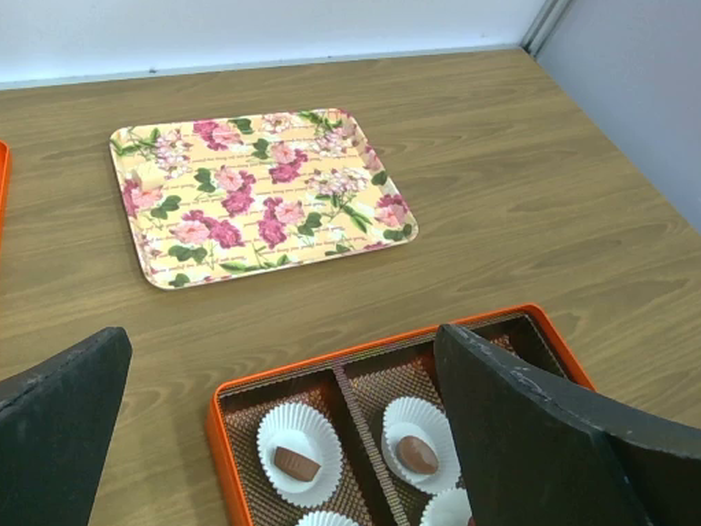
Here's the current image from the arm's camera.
Distance from the white pleated paper cup @ 295,426 to the floral tray @ 268,192? Reply in plain English. Answer: About 0.261 m apart.
Hey, how wide's the white pleated paper cup @ 295,426? Reply in plain English. Answer: Best guess: 0.060 m.
Find which of the white pleated paper cup @ 295,426 and the floral tray @ 268,192 lies farther from the camera. Reply in plain English. Answer: The floral tray, I'd say.
